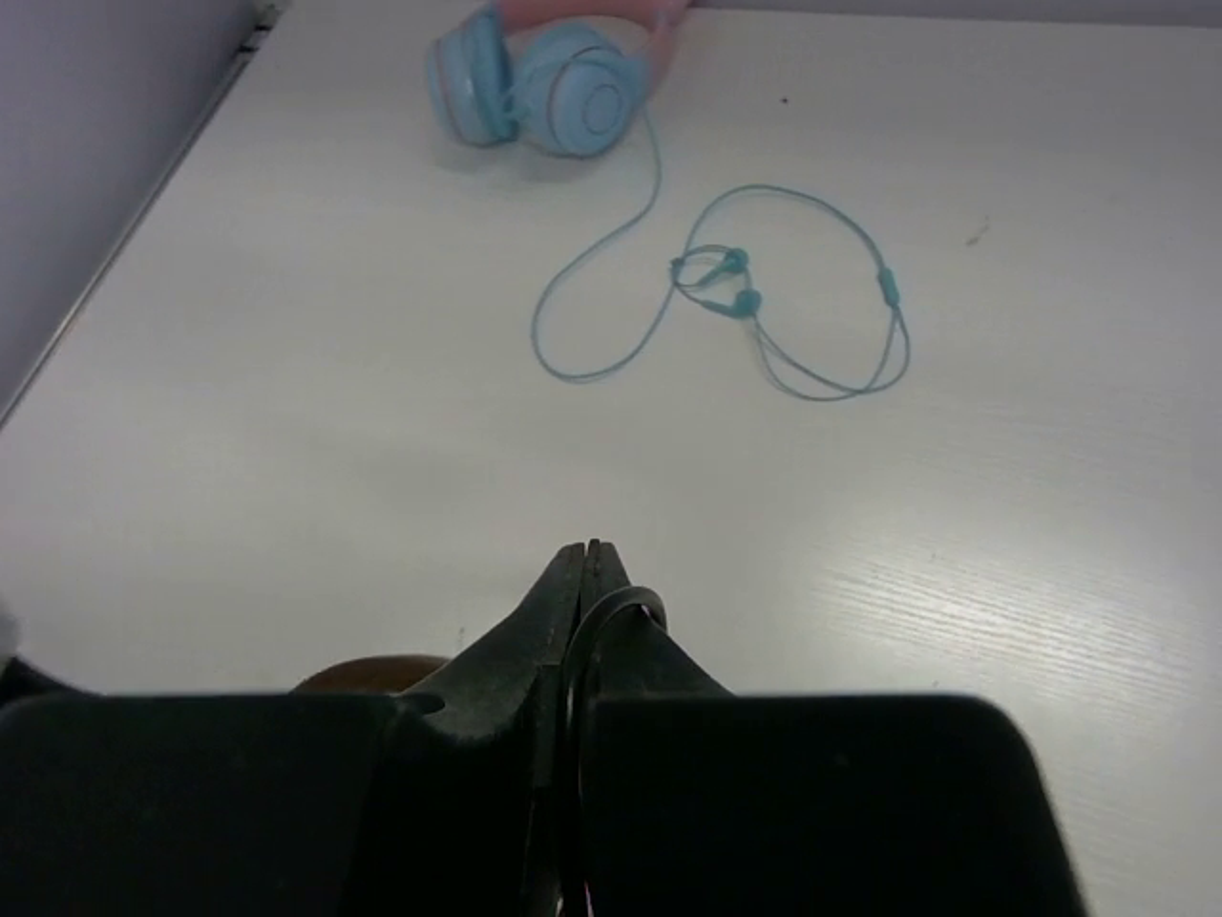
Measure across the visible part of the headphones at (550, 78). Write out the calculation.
Actual span ≈ 17.0 cm
Endpoints: (426, 78), (661, 78)
Span in the image = 661 − 426 = 235 px
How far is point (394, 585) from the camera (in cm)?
44.6
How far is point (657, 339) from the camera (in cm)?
47.4
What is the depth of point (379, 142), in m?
0.610
